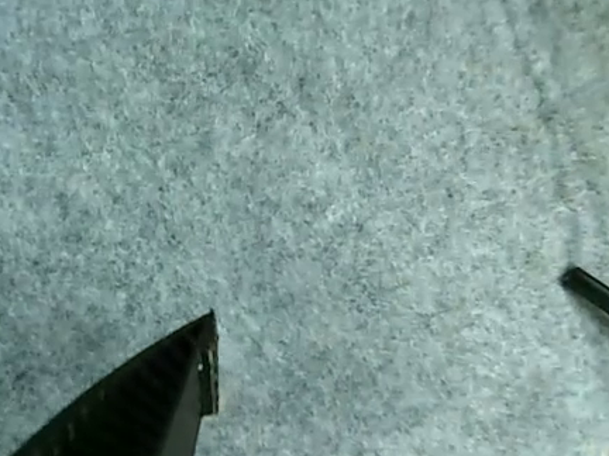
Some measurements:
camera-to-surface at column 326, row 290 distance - 0.151 m
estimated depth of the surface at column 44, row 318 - 0.146 m
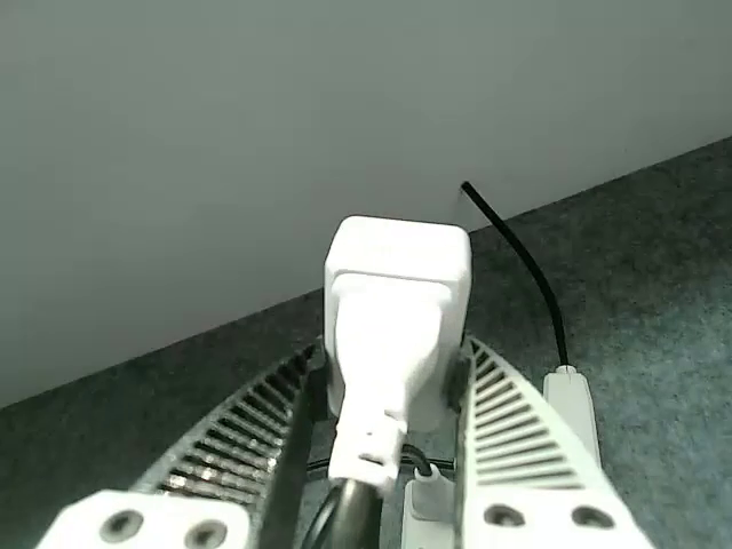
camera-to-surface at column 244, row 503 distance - 0.079 m
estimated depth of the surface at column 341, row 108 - 0.254 m
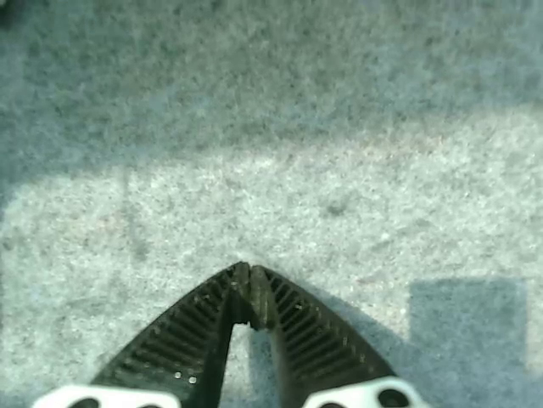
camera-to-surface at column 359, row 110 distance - 0.124 m
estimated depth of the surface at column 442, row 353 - 0.129 m
